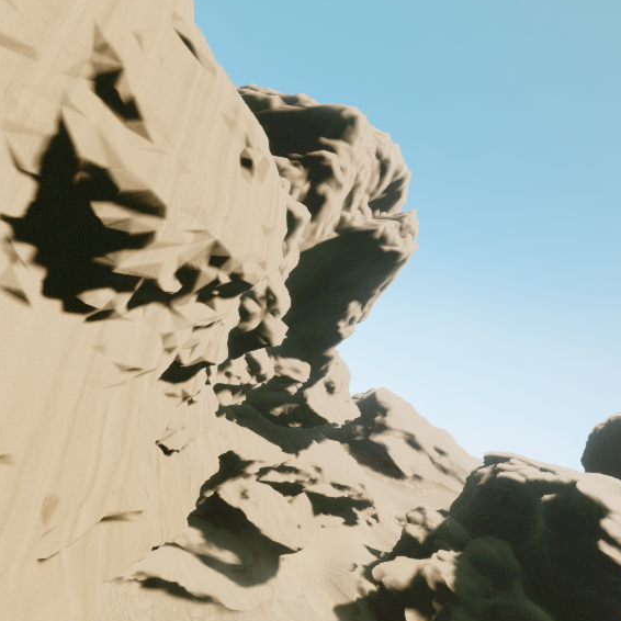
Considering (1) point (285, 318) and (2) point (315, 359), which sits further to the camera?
(2) point (315, 359)

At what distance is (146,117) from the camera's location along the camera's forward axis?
1031 centimetres

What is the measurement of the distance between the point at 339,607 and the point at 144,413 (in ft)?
102

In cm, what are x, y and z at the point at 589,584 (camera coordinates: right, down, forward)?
(2176, 2145, 2777)

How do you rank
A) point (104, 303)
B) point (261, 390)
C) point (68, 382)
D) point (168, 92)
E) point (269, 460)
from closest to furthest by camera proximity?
point (68, 382)
point (104, 303)
point (168, 92)
point (269, 460)
point (261, 390)

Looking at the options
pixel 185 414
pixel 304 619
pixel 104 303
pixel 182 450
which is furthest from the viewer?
pixel 304 619

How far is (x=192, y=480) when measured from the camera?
55.9 feet

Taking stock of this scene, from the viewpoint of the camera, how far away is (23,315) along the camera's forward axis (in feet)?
26.4

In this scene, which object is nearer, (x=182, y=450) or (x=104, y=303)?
(x=104, y=303)

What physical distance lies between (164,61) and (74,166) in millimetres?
4846

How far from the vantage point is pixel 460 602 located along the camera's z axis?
89.0 feet

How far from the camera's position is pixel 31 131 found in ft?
27.0

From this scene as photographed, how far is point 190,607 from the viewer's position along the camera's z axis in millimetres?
25495

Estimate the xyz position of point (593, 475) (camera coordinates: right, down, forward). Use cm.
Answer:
(2494, 1468, 3179)

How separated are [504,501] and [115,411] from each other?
45.0 m

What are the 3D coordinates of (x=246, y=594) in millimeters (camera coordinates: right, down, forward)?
(-5332, 23286, 27873)

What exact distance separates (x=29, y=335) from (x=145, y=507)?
20.6 ft

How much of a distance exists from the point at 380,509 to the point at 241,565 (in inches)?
1460

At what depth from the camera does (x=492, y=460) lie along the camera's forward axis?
1889 inches

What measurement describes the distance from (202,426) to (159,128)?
48.6 ft

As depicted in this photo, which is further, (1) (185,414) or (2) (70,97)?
(1) (185,414)

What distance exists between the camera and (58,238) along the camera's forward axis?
901 cm

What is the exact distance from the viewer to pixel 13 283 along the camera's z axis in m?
7.96
